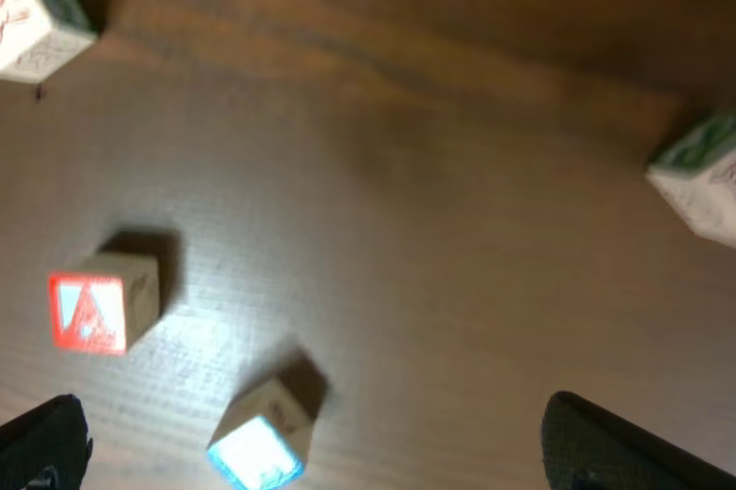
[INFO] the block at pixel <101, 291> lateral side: left
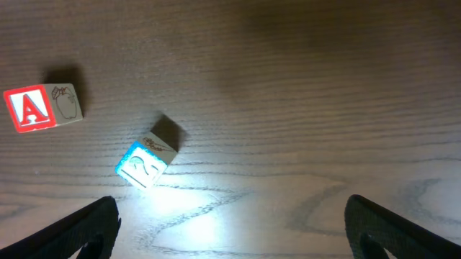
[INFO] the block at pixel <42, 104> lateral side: left
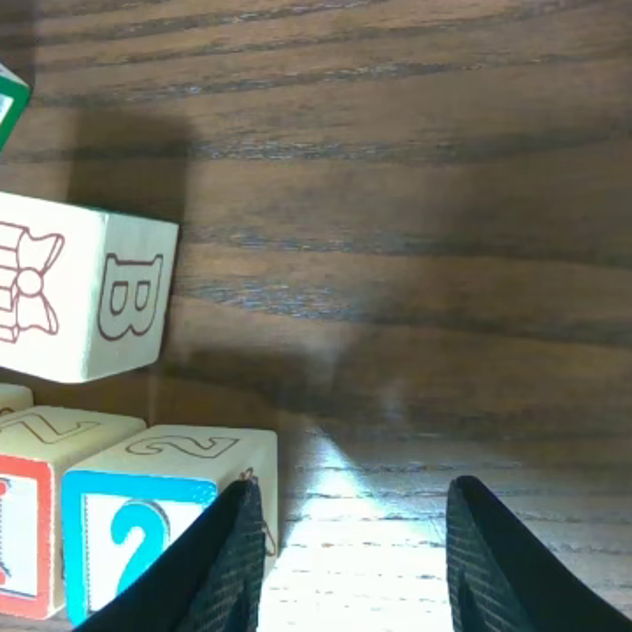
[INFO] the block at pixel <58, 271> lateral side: left
